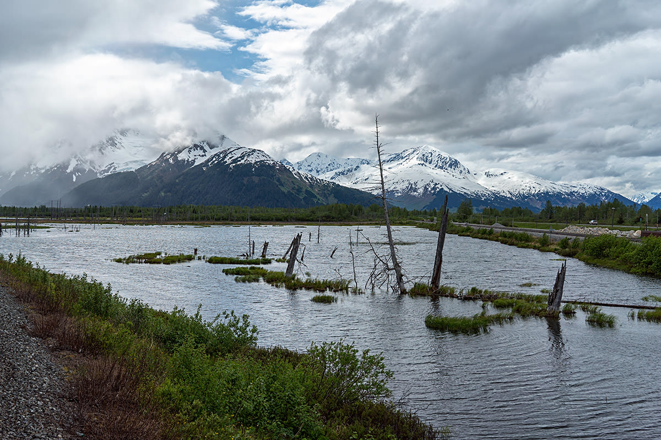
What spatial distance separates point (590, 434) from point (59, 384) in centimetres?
1618

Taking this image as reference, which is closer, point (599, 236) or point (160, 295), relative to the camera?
point (160, 295)

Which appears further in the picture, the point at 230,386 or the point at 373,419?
the point at 373,419

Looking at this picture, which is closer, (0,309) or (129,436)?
(129,436)

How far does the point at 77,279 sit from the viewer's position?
28.2 meters

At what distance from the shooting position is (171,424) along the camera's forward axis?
361 inches

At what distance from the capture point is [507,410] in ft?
51.6

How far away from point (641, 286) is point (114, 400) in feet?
169

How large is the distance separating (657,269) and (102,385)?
6126 centimetres

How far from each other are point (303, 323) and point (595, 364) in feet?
55.8

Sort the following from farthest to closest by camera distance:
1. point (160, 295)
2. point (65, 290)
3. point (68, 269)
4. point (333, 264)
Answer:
1. point (333, 264)
2. point (68, 269)
3. point (160, 295)
4. point (65, 290)

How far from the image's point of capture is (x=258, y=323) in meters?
28.2

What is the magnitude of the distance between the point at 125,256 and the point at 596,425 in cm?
6829

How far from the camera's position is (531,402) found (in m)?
16.4

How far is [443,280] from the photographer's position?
48656mm

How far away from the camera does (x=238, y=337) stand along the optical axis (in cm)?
1916

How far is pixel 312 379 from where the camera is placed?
14180 millimetres

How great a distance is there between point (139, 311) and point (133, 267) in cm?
3911

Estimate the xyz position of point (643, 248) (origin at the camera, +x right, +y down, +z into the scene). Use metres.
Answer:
(41.04, 3.79, 54.88)

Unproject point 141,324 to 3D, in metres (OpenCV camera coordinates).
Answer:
(-8.95, 4.95, 19.86)

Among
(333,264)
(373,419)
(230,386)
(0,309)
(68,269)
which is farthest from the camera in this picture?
(333,264)

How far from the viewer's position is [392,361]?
20812mm

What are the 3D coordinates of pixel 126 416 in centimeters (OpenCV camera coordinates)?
(-434, 419, 891)
